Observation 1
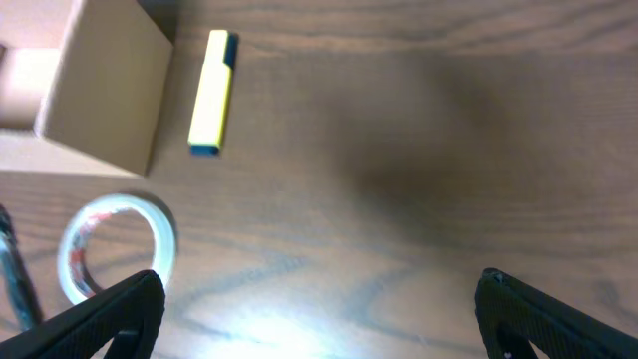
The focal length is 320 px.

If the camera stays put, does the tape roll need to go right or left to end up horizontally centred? right
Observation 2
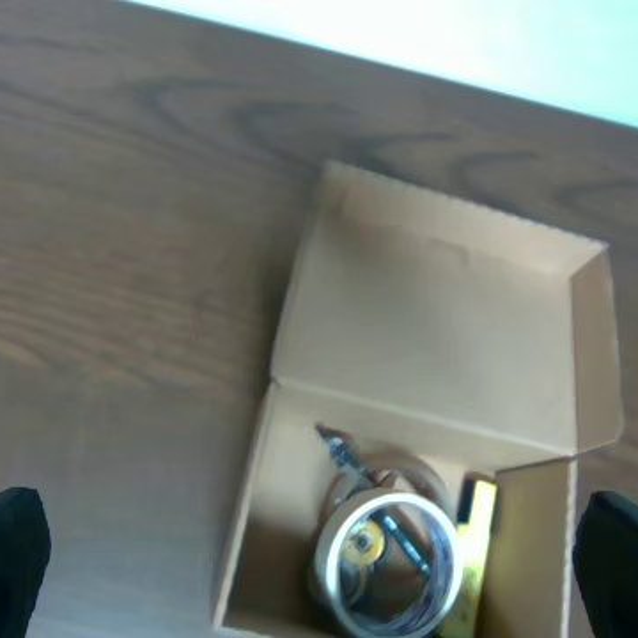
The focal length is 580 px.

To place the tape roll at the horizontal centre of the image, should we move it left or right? left
